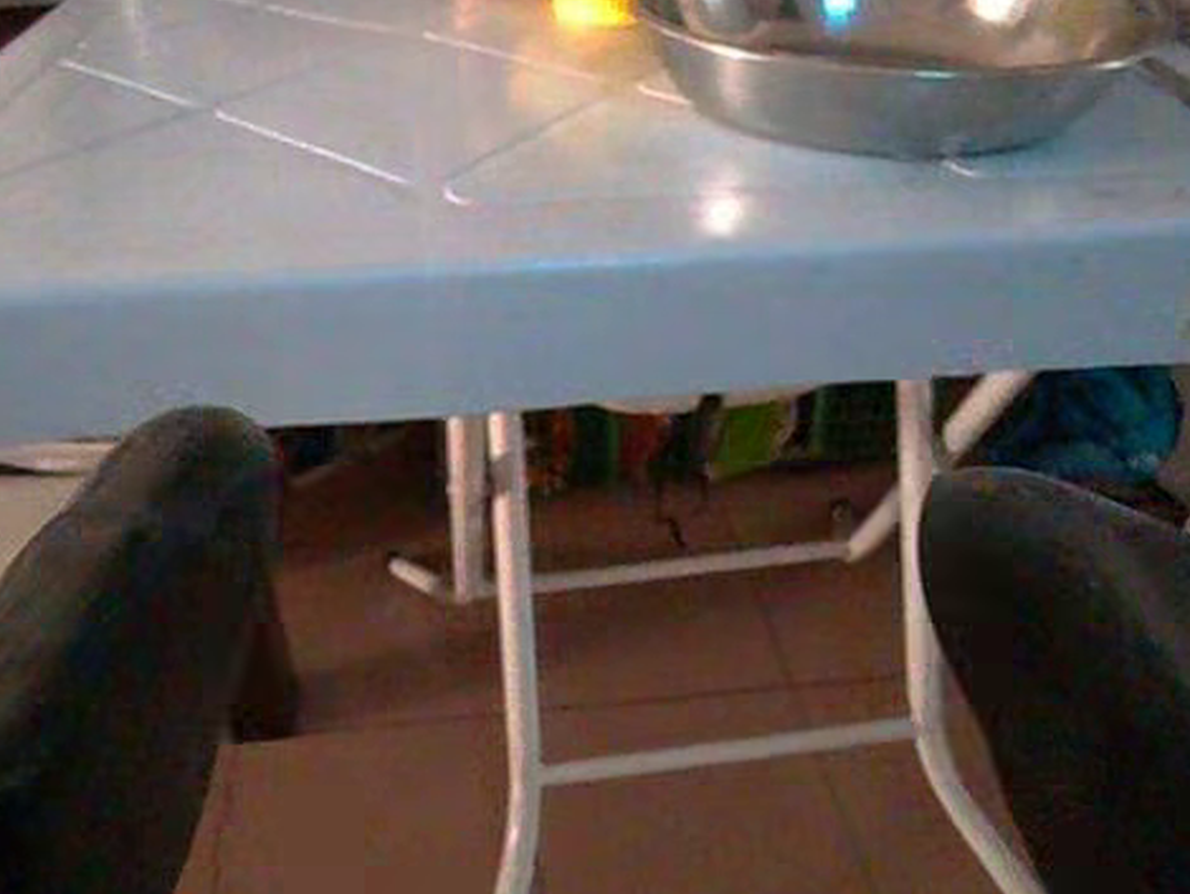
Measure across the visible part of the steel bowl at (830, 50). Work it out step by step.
True span: about 12.7 cm
Opposite edges: (657, 37), (1118, 73)
Apparent span = sqrt((1118 - 657)^2 + (73 - 37)^2) = 462 px
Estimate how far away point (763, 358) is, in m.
0.256
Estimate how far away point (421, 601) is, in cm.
116.2
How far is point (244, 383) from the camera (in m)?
0.241
